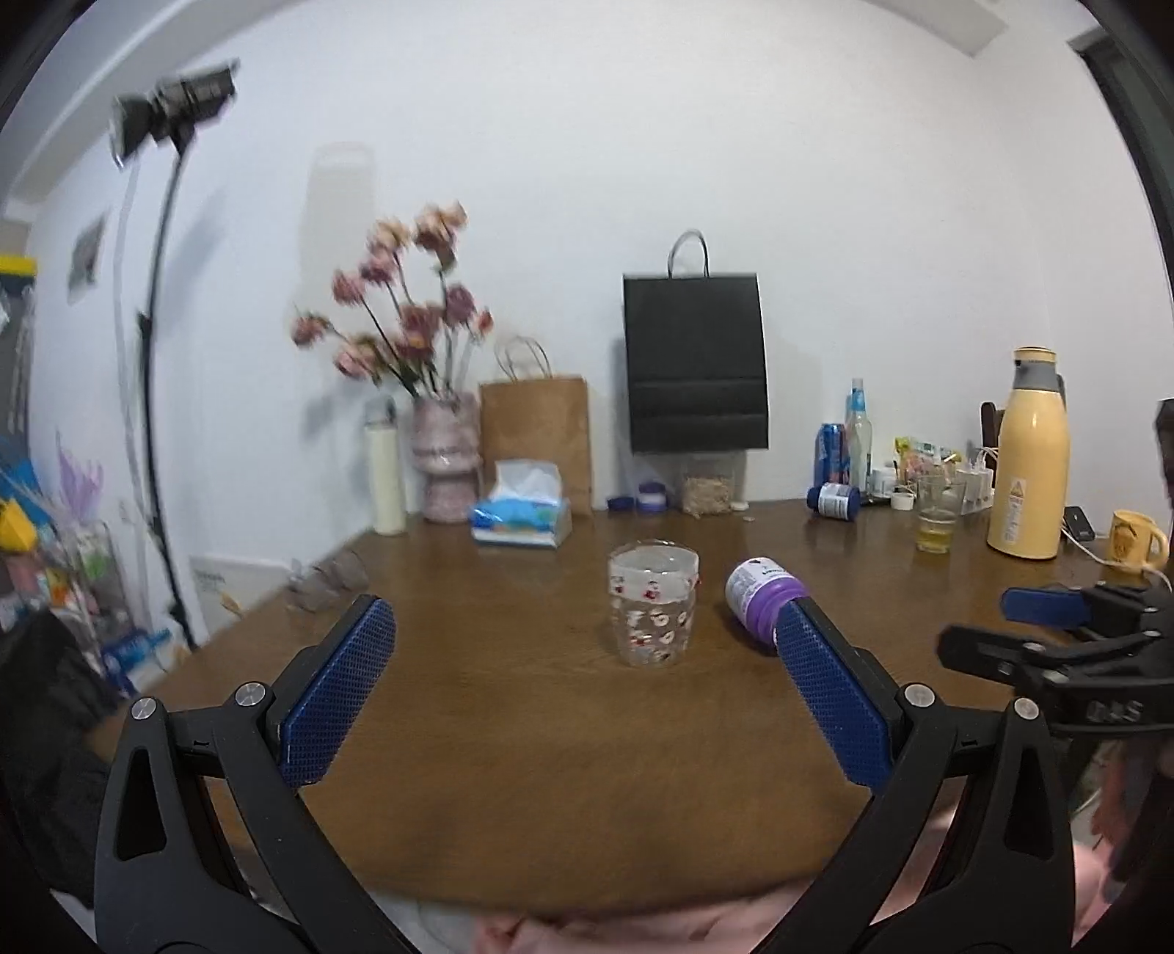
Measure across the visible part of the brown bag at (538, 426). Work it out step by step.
True size ~ 20.8 cm
Edge pixels: (481, 429), (588, 424)
Apparent size = sqrt((588 - 481)**2 + (429 - 424)**2) = 107 px
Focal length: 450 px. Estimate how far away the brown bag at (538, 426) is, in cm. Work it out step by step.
Distance = focal length * true size / apparent size = 450 * 20.8 / 107 = 87.5 cm
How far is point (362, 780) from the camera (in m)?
0.203
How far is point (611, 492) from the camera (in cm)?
93.1
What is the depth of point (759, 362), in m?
0.755
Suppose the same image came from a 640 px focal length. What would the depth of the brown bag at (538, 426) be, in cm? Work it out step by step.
Distance = focal length * true size / apparent size = 640 * 20.8 / 107 = 124.4 cm
